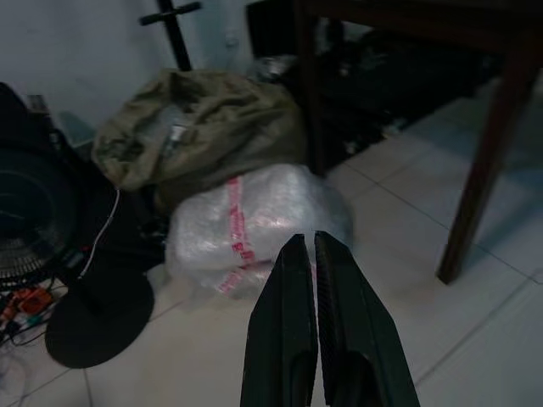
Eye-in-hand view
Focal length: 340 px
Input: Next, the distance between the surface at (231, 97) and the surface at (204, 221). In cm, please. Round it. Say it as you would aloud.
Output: Thirty-nine centimetres.
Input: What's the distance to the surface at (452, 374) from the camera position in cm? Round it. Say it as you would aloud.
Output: Seventy-seven centimetres.
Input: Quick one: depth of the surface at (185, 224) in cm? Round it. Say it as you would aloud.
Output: Ninety-four centimetres.
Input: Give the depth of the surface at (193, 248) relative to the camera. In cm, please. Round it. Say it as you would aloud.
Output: Ninety-one centimetres.
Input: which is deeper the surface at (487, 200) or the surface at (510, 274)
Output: The surface at (510, 274).
